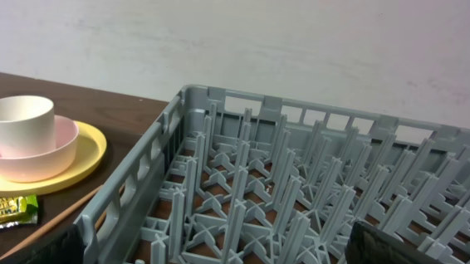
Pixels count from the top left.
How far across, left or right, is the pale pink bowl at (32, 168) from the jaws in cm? It comes to 21.6 cm to the left.
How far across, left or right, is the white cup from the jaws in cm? It comes to 21.3 cm to the left.
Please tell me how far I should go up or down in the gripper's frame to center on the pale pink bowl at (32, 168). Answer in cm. Shift 8.6 cm down.
